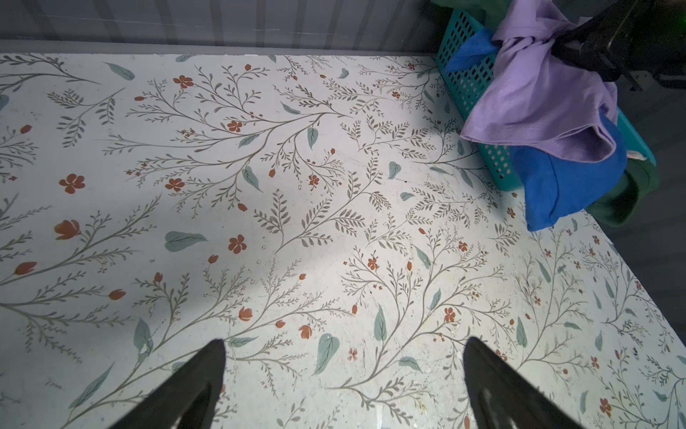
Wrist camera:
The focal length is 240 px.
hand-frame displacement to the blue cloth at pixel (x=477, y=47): Right: 18.6 centimetres, then up: 13.2 centimetres, then forward: 32.2 centimetres.
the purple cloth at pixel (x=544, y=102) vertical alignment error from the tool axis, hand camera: Up: 7.1 centimetres.
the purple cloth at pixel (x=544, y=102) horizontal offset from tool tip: Right: 25.0 centimetres.
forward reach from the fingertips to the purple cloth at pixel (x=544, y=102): 25.7 centimetres.
